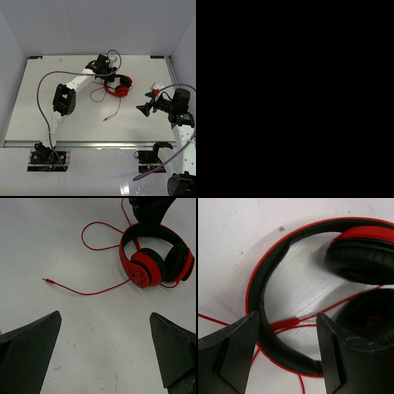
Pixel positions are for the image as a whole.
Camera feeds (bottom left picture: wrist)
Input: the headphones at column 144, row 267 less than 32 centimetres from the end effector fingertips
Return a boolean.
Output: True
